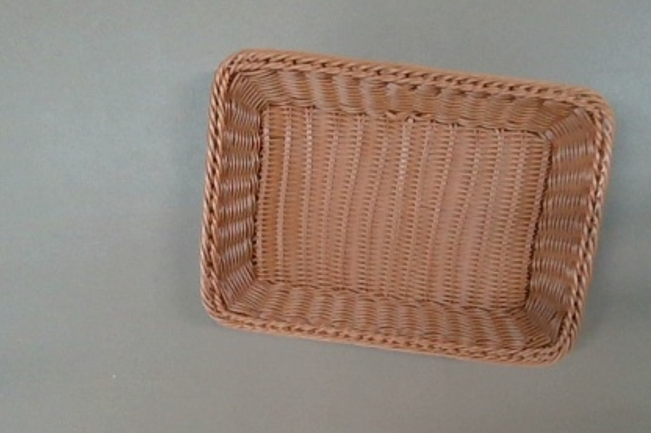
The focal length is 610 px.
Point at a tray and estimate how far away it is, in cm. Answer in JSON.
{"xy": [396, 207], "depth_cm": 58.7}
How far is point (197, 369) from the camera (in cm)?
63.2
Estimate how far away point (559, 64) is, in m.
0.557
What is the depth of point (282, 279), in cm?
60.7
